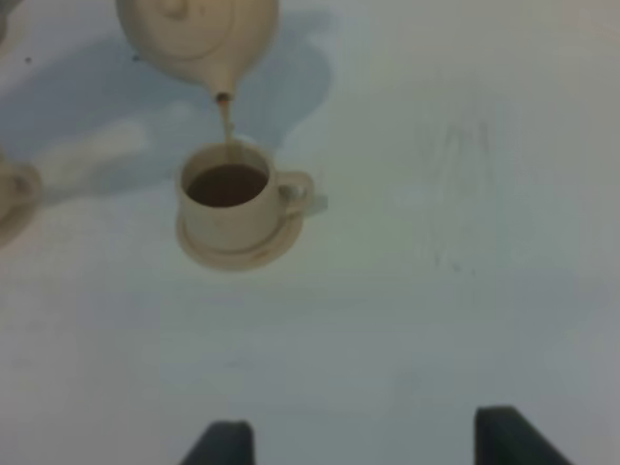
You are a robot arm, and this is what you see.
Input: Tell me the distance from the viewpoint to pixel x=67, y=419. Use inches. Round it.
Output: ~16 inches
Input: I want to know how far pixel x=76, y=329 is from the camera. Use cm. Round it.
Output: ~44 centimetres
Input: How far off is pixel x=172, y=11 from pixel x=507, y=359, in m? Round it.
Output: ~0.25 metres
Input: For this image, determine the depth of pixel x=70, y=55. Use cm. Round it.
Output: ~60 centimetres
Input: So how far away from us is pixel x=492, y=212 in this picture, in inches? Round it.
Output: ~19 inches
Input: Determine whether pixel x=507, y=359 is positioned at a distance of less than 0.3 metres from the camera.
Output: no
